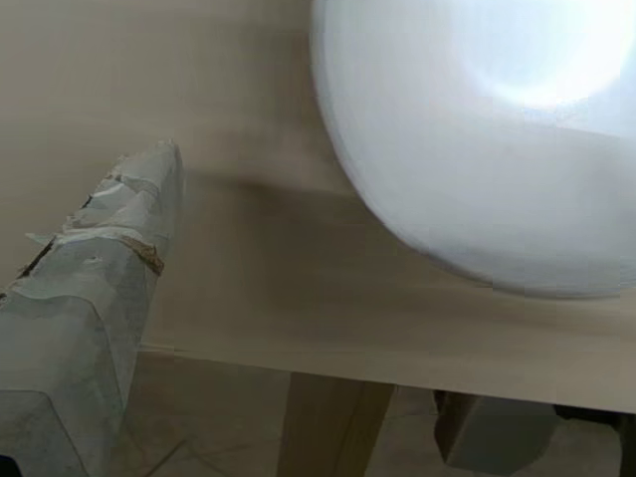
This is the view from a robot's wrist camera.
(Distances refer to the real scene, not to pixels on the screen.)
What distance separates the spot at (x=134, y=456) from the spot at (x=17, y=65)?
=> 1412 millimetres.
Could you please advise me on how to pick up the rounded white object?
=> Please grip it gently by its rim and keep it level as you lift it.
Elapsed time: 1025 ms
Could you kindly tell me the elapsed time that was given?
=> The elapsed time given is 1025 ms.
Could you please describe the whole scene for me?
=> A smooth, rounded white object, which looks like a dish, rests on a plain light brown surface and catches a bright reflection. A gripper finger wrapped in pale, worn tape reaches in from the left. Below the edge of the surface, a brown leg-like support and some dark items can be seen over a pale floor.
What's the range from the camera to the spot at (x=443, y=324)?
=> 224 millimetres.
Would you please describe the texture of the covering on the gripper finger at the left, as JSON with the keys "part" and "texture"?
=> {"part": "gripper finger covering", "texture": "wrinkled and layered, with torn, frayed edges"}
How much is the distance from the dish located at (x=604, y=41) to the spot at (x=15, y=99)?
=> 169 millimetres.
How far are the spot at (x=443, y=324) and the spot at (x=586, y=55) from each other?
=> 101 millimetres.
